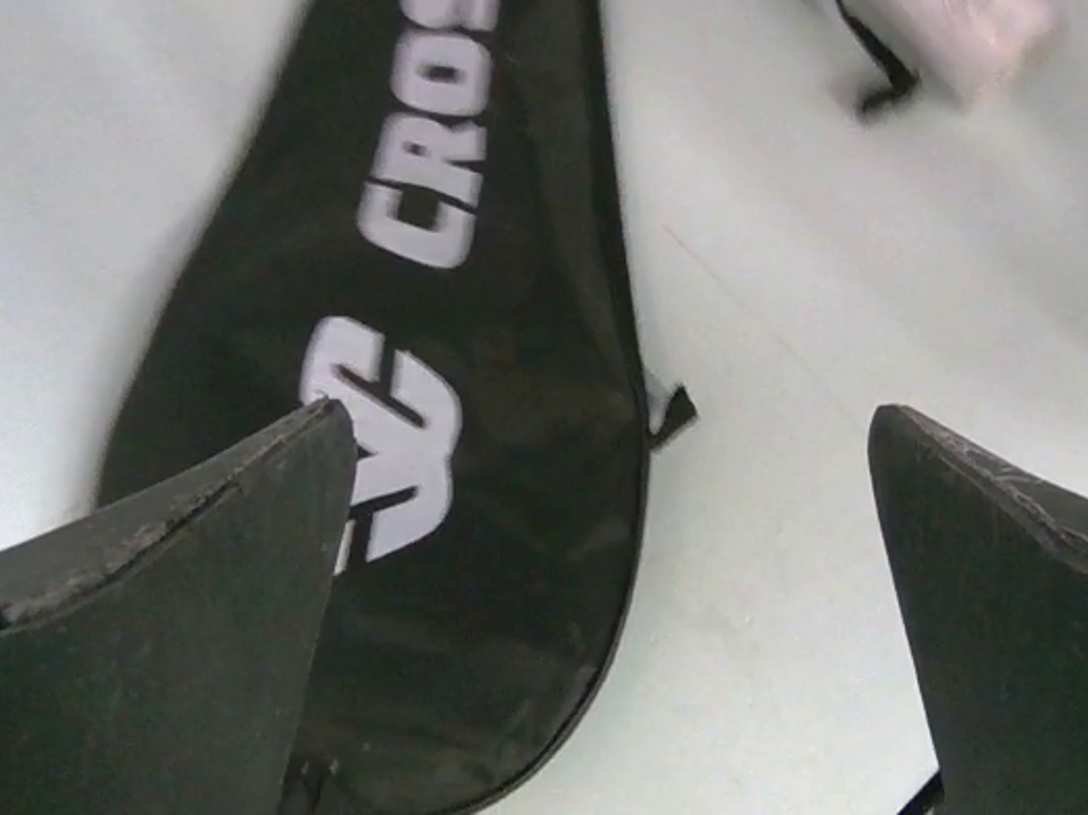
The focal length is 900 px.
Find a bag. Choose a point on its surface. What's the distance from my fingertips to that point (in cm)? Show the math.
Where the fingertips would meet: at (603, 424), depth ≈ 14.9 cm
Bag: at (406, 279), depth ≈ 43.0 cm
Ahead = object depth − fingertip depth = 43.0 − 14.9 = 28.1 cm
Right of the fingertips ≈ -9.9 cm
Down from the fingertips ≈ -3.6 cm
Distance = √(ahead² + right² + down²) = √(28.1² + (-9.9)² + (-3.6)²) = 30.0 cm
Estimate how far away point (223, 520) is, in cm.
10.2
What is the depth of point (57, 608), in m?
0.07
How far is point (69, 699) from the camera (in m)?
0.07
